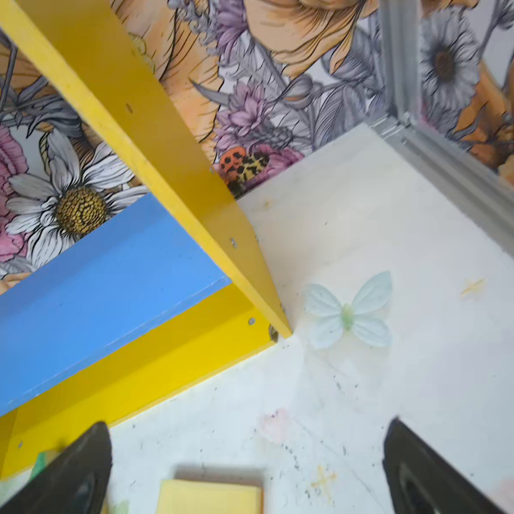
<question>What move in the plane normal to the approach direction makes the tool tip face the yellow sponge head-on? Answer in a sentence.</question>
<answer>Pointing the fingers straight at the yellow sponge calls for a shift of 5.9 centimetres left and 24.0 centimetres down.</answer>
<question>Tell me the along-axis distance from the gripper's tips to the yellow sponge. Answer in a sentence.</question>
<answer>Moving straight along its axis, the tool tip reaches the level of the yellow sponge after 10.7 centimetres.</answer>
